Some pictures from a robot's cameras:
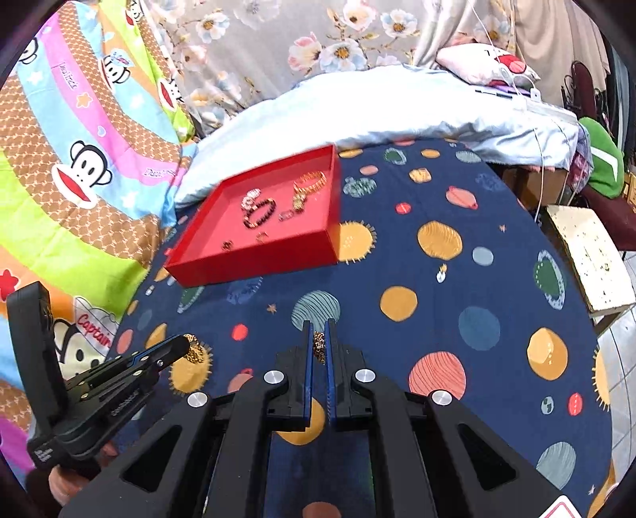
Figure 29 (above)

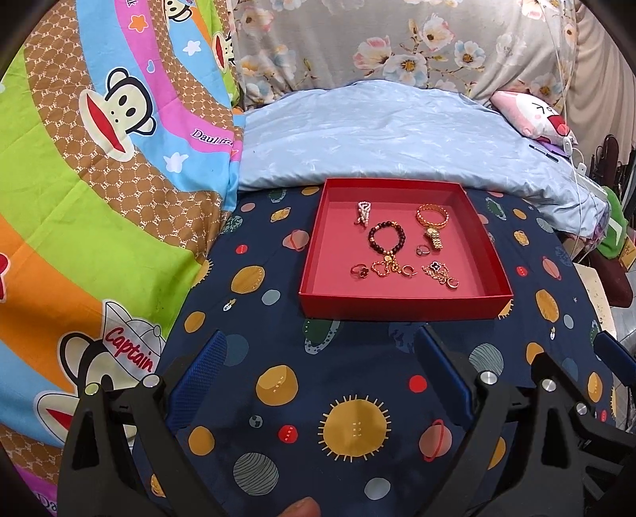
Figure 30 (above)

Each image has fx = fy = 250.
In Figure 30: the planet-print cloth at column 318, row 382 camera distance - 23cm
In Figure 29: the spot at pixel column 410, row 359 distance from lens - 18cm
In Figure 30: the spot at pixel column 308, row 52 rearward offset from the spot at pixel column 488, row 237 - 54cm
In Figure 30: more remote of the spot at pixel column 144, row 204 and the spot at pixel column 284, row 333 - The spot at pixel column 144, row 204
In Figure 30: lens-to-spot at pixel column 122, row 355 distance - 21cm
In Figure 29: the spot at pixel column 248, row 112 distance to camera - 96cm
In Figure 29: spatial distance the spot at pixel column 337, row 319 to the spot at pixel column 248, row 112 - 113cm
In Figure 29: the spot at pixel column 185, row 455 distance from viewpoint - 4cm
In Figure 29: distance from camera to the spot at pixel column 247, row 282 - 29cm
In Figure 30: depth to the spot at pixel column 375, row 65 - 84cm
